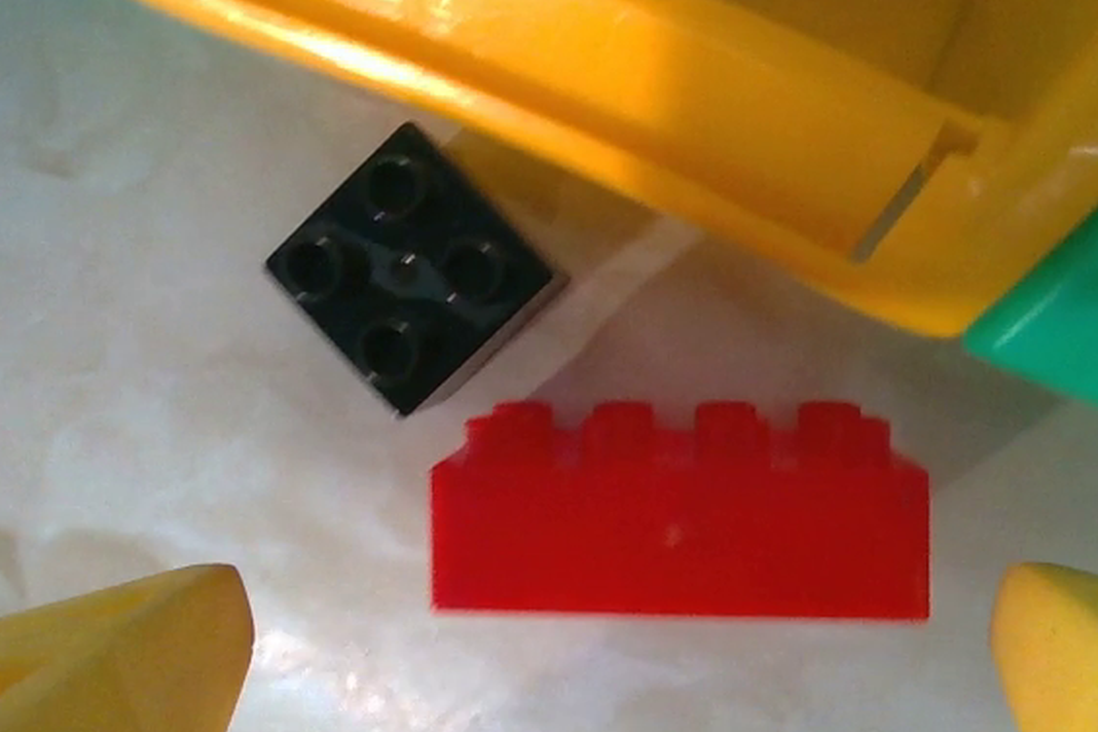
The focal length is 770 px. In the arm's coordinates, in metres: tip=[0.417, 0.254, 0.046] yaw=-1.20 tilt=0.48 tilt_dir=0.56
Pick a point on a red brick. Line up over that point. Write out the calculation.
Red brick: pixel (676, 511)
Where the gripper would land: (625, 591)
Gap right in the image ≈ 0.006 m
Gap up in the image ≈ 0.010 m
Image right, in the arm's axes = (cos(yaw), sin(yaw)) = (cos(-1.20), sin(-1.20)) = (0.362, -0.932)
Image up, in the arm's axes = (-sin(yaw), cos(yaw)) = (0.932, 0.362)
Move = gap right × image right + gap up × image up = 0.006 × (0.362, -0.932) + 0.010 × (0.932, 0.362) = (0.011, -0.002) m
Target = tip + move = (0.417, 0.254) + (0.011, -0.002) = (0.428, 0.252) m
Distance to move = √(0.011² + (-0.002)²) = 0.011 m
Lined up to begin with (within 0.02 m)? 0.011 < 0.02, so yes
